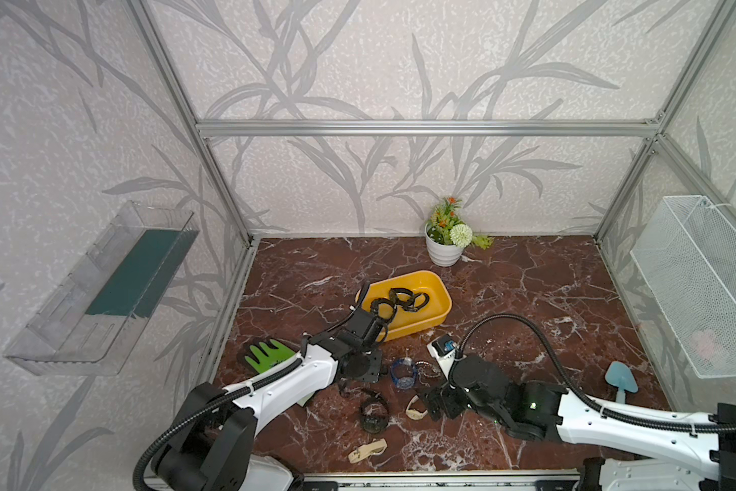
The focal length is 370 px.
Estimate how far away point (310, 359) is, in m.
0.580
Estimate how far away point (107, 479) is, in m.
0.711
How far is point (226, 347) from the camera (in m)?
0.984
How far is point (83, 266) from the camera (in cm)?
65.6
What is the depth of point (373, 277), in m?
1.135
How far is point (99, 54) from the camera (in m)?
0.691
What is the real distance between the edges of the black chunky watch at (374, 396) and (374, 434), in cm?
8.1
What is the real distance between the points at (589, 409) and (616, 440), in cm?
4.7
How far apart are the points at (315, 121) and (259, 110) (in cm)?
14.1
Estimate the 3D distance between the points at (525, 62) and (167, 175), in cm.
88.4
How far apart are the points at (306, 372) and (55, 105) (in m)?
0.596
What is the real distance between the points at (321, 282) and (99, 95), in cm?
64.0
